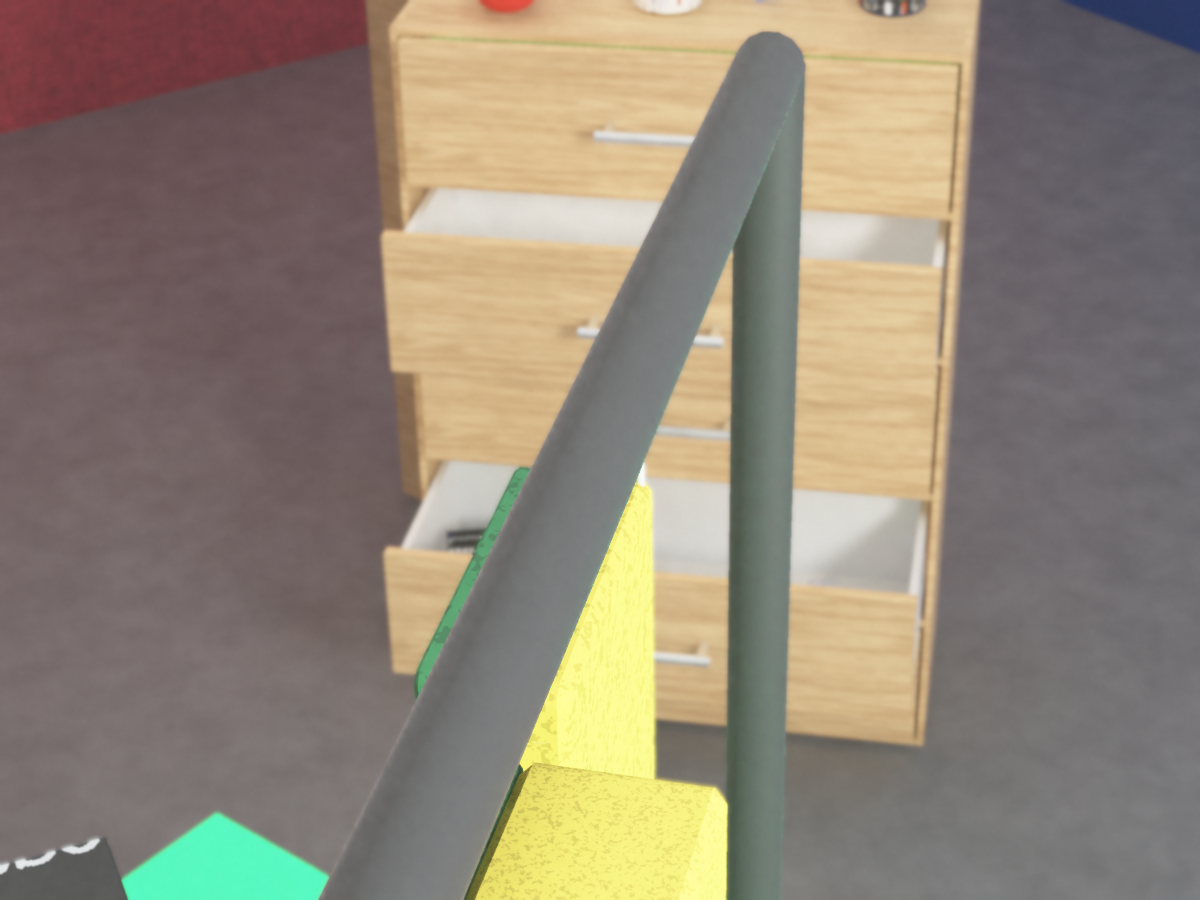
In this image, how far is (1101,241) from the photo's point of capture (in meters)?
3.57

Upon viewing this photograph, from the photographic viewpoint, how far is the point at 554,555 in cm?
35.4

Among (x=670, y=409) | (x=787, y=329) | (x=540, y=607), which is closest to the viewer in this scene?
(x=540, y=607)

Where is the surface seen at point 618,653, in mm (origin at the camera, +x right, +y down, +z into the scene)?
(4, 39, 426)

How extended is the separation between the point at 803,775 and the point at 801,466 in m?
0.36

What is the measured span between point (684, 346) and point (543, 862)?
0.439 ft

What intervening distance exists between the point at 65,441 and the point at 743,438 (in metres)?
2.60

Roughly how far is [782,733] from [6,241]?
318.9cm

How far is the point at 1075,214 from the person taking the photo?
366.1cm

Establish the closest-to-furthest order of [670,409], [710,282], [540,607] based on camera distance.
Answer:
[540,607], [710,282], [670,409]

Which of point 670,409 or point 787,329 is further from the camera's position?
point 670,409

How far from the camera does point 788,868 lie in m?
2.31

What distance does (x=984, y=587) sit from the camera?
8.994ft

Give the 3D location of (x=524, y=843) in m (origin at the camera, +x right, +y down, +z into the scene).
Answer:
(-0.011, 0.057, 0.325)

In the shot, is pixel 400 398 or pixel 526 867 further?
pixel 400 398

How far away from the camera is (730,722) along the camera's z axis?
656mm

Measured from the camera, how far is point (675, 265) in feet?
1.45

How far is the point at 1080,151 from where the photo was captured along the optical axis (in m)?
3.88

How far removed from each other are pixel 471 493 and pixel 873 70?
707mm

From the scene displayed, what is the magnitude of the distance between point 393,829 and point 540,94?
190.0 cm

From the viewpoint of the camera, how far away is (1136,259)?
11.528ft

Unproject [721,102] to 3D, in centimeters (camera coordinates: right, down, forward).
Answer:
(2.8, -8.0, 51.5)
